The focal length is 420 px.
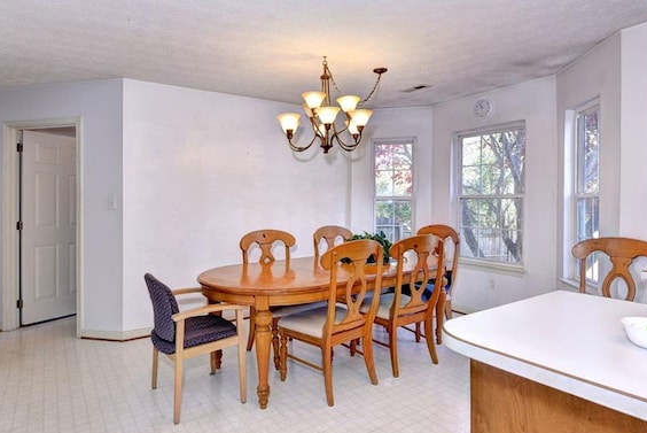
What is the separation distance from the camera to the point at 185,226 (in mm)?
4025

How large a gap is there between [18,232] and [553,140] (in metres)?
5.17

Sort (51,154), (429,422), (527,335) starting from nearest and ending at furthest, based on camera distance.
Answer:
1. (527,335)
2. (429,422)
3. (51,154)

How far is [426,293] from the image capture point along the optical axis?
3394 mm

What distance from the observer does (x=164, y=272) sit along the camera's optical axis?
12.8ft

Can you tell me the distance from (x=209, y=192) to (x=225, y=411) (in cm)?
230

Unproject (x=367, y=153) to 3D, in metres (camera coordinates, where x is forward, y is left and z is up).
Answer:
(5.16, -0.54, 0.77)

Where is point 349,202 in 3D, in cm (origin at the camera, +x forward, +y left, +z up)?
(514, -31, 17)

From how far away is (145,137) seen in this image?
3.77m

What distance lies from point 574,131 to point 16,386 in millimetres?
4684

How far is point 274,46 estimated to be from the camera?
293 centimetres

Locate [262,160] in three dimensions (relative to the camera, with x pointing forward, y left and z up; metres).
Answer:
(4.52, 0.67, 0.61)

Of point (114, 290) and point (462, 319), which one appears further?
point (114, 290)

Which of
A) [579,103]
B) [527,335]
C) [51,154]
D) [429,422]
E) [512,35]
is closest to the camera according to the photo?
[527,335]

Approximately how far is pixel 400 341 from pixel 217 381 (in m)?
1.67

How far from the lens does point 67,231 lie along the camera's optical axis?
4524mm

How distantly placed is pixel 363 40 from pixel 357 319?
1863 mm

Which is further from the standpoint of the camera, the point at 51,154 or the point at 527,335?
the point at 51,154

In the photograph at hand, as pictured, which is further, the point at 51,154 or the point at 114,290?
the point at 51,154

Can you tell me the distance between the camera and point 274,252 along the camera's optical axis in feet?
15.1

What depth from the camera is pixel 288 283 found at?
2.57 metres

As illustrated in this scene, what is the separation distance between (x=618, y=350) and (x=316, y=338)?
1737 mm

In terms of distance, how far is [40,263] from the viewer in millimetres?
4265
